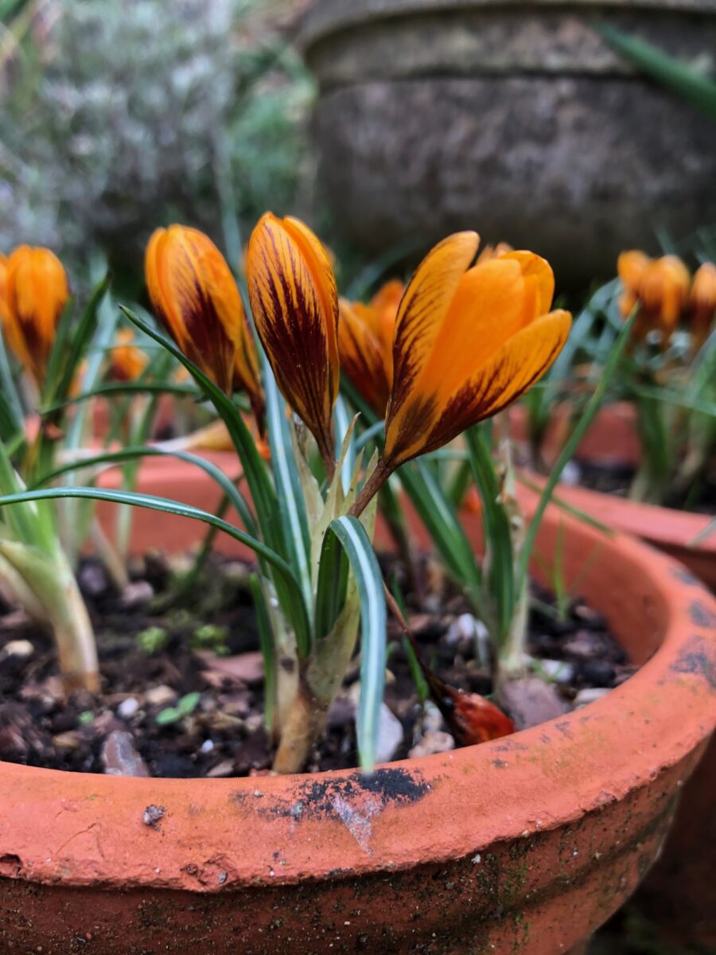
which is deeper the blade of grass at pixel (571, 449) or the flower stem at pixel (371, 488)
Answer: blade of grass
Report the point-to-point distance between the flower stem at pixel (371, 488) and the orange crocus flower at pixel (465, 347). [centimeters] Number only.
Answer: 3.0
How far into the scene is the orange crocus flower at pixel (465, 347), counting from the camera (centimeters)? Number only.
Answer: 18.3
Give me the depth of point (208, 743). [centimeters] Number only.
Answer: 24.4
